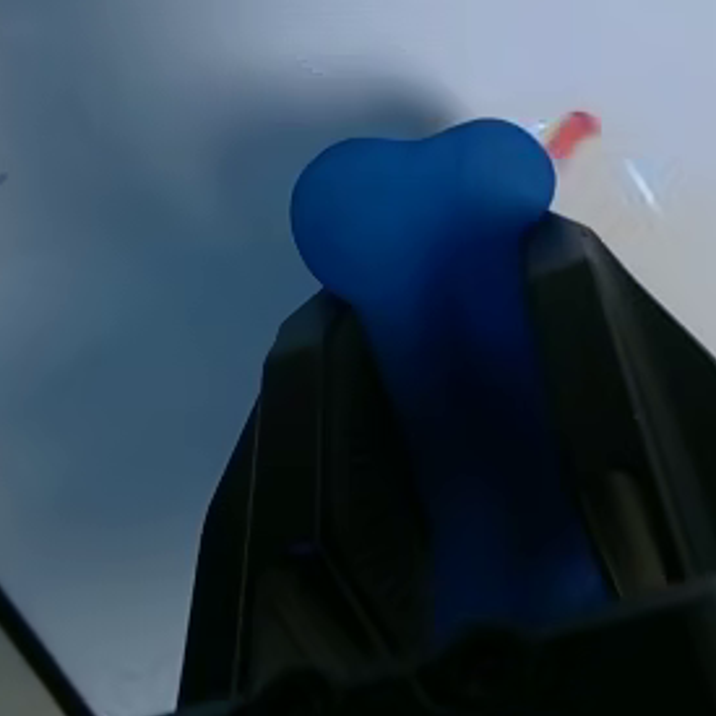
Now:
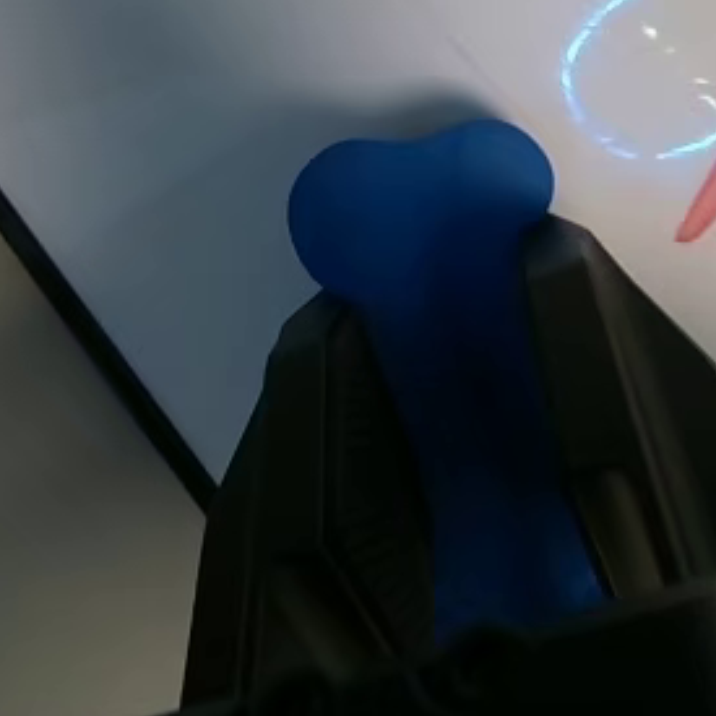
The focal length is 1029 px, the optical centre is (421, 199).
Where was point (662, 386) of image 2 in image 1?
on the gripper
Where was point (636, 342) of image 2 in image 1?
on the gripper
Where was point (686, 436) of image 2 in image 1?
on the gripper
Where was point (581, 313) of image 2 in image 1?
on the gripper
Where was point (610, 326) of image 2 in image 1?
on the gripper
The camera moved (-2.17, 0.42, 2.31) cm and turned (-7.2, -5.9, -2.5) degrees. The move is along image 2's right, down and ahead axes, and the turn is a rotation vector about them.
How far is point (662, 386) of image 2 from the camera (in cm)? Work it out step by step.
Same point in image 1: it moves with the camera, so can't triangulate
Estimated depth ~ 9.8 cm
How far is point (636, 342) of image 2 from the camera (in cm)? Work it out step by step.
Same point in image 1: it moves with the camera, so can't triangulate
Estimated depth ~ 10.2 cm
